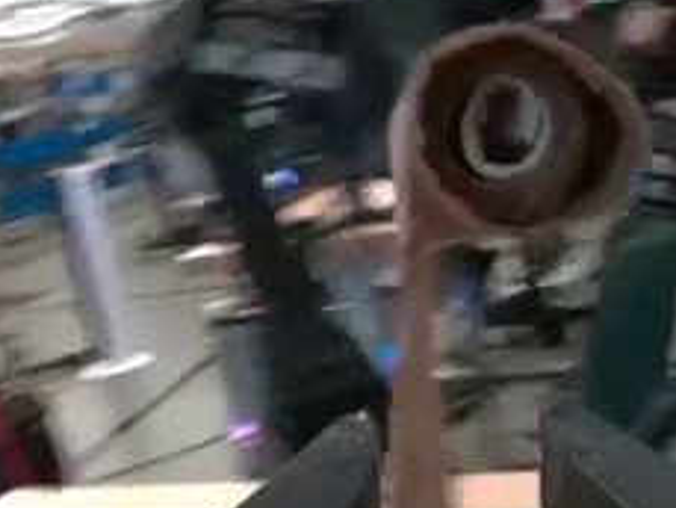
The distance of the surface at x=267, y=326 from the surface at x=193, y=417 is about 2.9 metres.
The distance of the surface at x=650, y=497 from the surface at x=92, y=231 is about 4.1 metres.
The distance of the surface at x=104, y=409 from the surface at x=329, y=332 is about 3.2 metres.
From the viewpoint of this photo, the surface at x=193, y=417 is 3.4 metres away.
